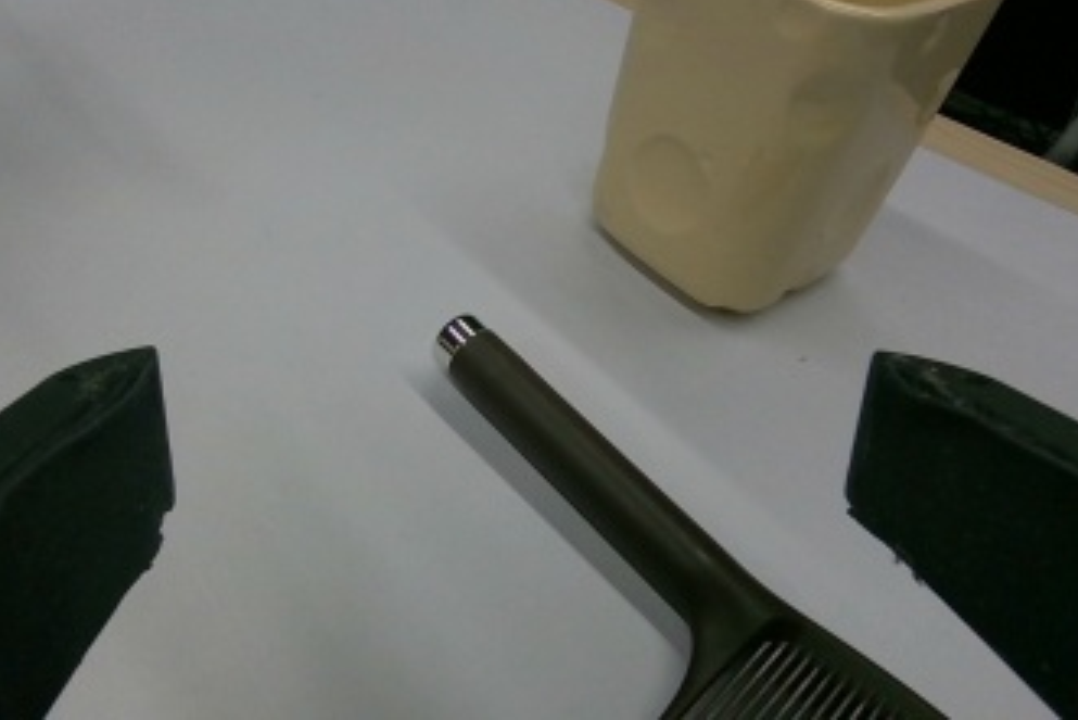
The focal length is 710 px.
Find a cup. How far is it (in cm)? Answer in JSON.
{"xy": [802, 43], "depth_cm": 18.1}
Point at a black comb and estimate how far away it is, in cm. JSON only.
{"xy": [773, 666], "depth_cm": 15.6}
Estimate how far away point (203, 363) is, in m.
0.225
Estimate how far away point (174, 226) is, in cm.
27.2
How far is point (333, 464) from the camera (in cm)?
20.1
